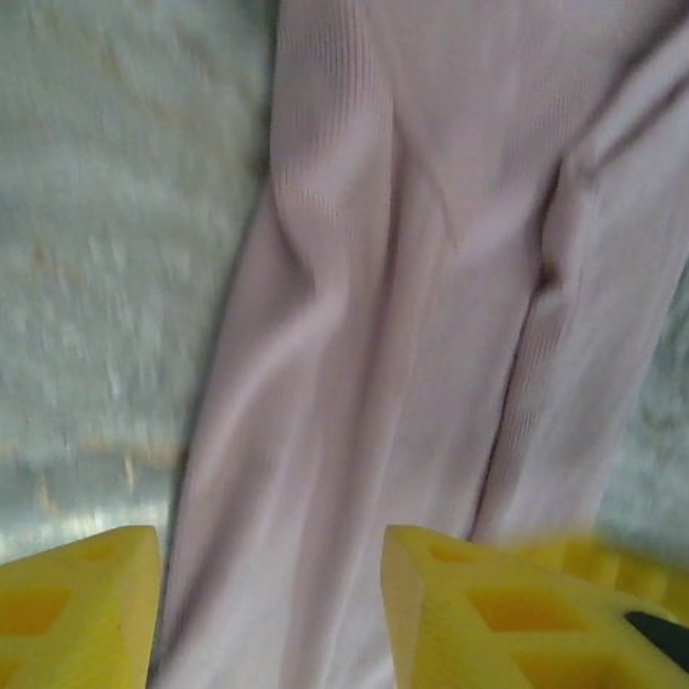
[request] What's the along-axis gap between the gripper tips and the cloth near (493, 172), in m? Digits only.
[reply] 0.128
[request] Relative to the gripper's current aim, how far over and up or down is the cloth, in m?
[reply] right: 0.075 / up: 0.043
